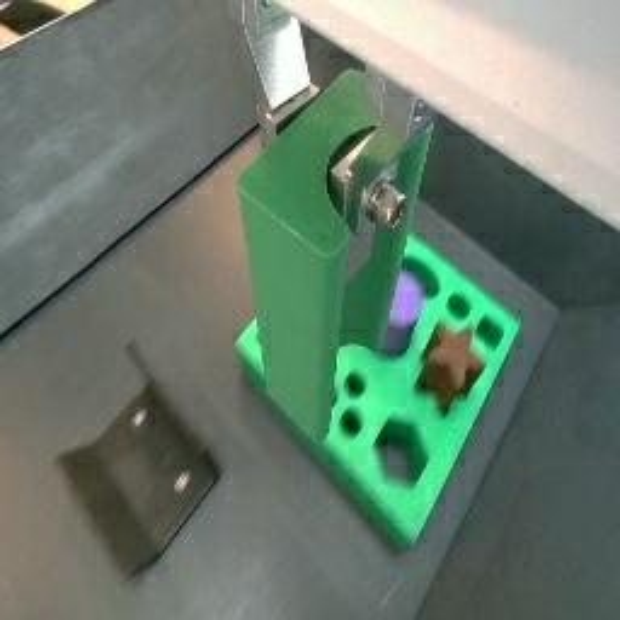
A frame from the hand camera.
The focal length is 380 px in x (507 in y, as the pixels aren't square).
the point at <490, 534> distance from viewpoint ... 355 mm.
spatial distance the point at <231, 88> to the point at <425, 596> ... 581 mm.
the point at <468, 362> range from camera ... 349 mm.
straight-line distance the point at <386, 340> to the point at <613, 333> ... 265 mm.
